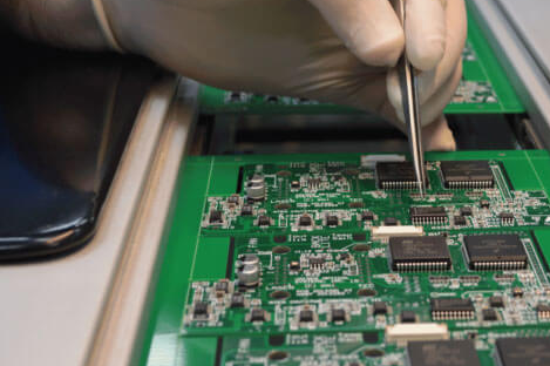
The white plastic connector at (415, 332) is how far from the camera?
A) 31 inches
B) 9 inches
C) 58 inches
D) 17 inches
D)
